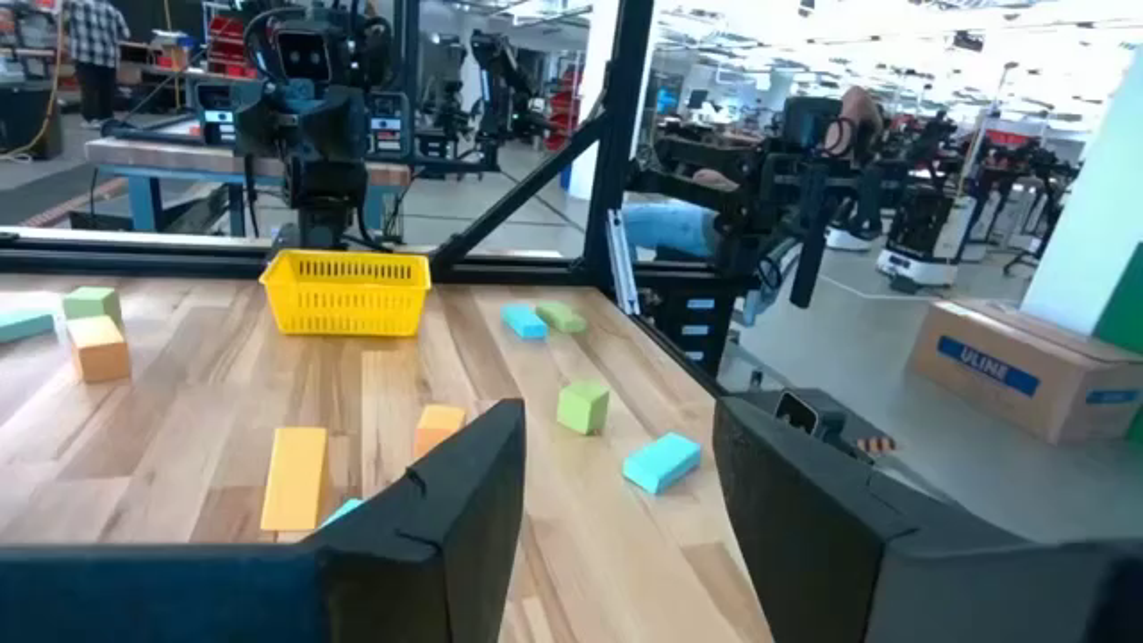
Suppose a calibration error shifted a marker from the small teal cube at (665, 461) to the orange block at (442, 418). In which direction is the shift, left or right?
left
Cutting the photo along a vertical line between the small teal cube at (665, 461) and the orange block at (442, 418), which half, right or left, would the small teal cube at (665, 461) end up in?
right
